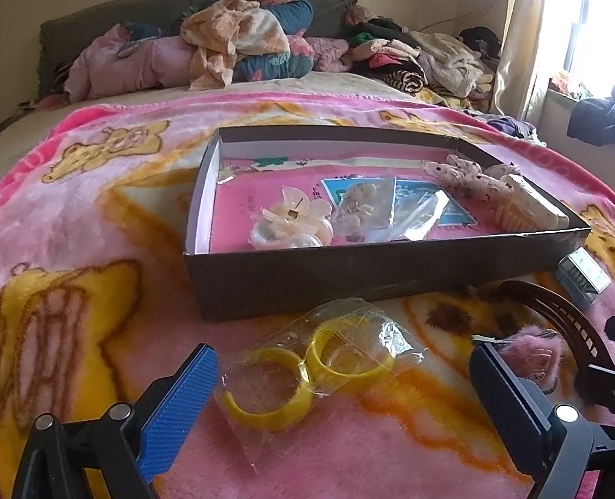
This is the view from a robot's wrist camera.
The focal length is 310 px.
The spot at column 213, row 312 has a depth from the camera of 14.3 centimeters.
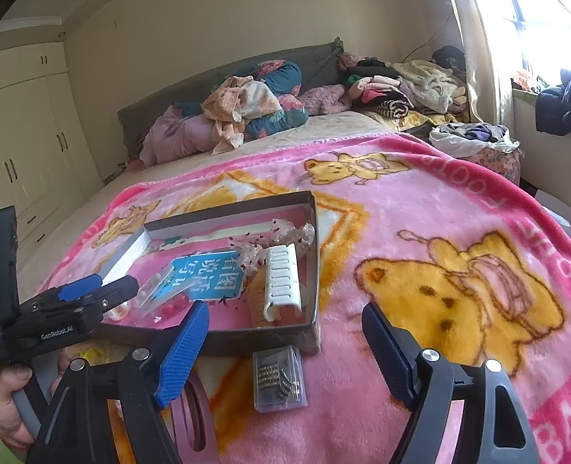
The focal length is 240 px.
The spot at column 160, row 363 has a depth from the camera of 6.8 centimeters.
